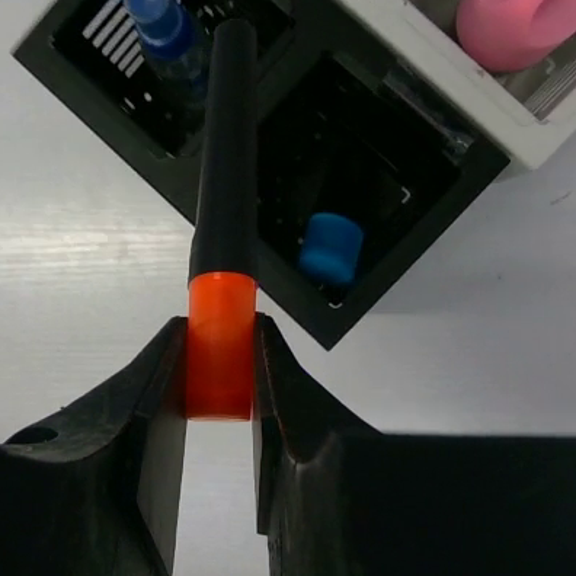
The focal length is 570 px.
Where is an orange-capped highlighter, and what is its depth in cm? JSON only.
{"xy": [221, 281], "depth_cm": 13.1}
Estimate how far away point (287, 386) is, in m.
0.095
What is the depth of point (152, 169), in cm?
23.9
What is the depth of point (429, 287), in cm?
35.6
